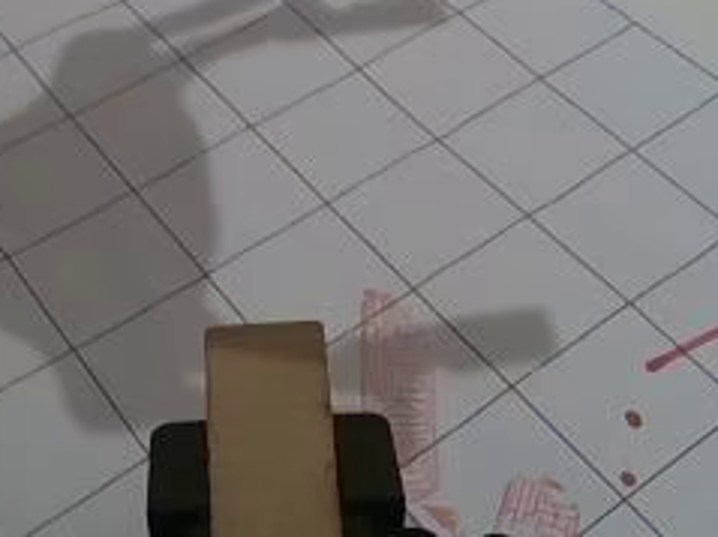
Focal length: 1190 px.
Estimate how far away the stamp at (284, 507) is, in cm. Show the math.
Actual span ≈ 1.7 cm
Endpoints: (207, 511), (339, 505)
Apparent span = √((339 - 207)² + (511 - 505)²) = 132 px
Distance = focal length · actual span / apparent span = 1190 · 1.7 / 132 = 15.3 cm
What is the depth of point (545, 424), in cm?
19.8
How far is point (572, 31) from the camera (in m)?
0.251
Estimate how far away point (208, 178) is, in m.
0.237
